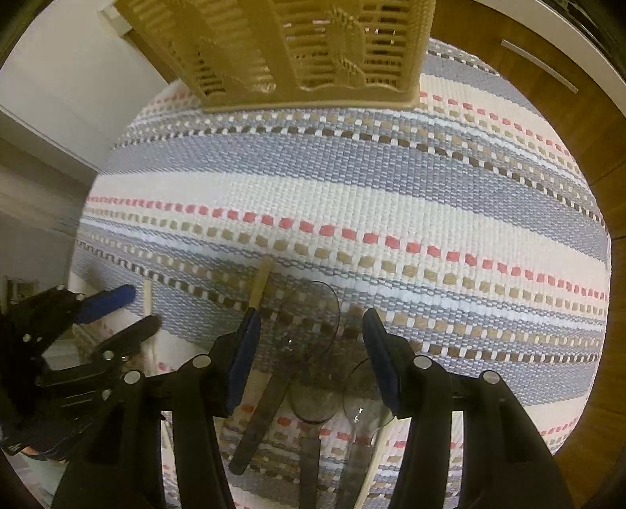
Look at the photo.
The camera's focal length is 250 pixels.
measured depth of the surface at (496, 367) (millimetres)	109
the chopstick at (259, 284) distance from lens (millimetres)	144
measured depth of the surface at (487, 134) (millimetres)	130
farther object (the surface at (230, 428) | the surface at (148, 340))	surface at (148, 340)
